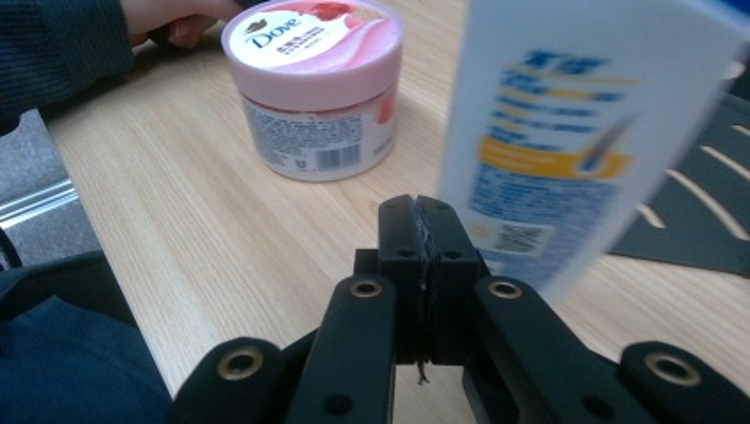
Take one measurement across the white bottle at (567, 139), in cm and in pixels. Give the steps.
Real size: about 5.8 cm
Edge pixels: (449, 120), (676, 158)
Apparent size = sqrt((676 - 449)^2 + (158 - 120)^2) = 230 px
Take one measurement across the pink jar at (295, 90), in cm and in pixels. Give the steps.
Real size: about 8.1 cm
Edge pixels: (239, 90), (395, 90)
Apparent size = 395 - 239 = 156 px
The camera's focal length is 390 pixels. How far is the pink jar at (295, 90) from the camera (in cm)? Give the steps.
Depth = focal length * real size / apparent size = 390 * 8.1 / 156 = 20.2 cm
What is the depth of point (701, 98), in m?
0.082
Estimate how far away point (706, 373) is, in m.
0.054
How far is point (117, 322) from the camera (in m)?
0.215
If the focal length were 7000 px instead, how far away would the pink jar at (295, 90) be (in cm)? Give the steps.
Depth = focal length * real size / apparent size = 7000 * 8.1 / 156 = 363.5 cm
